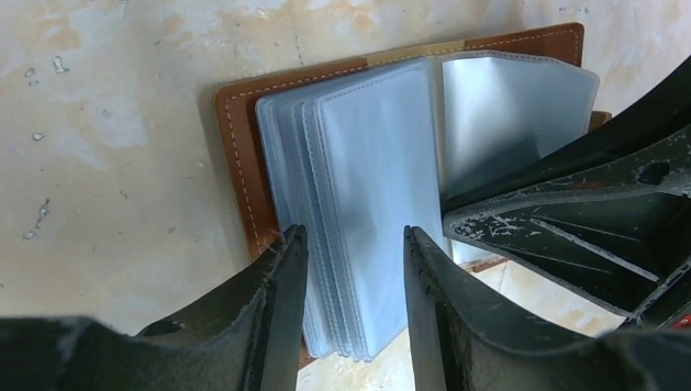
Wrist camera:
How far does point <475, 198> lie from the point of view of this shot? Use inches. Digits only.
7.4
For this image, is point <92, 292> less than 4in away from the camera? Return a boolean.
False
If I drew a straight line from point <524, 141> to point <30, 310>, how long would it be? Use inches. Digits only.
7.1
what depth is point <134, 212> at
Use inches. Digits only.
5.5
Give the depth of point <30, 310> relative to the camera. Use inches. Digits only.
5.1
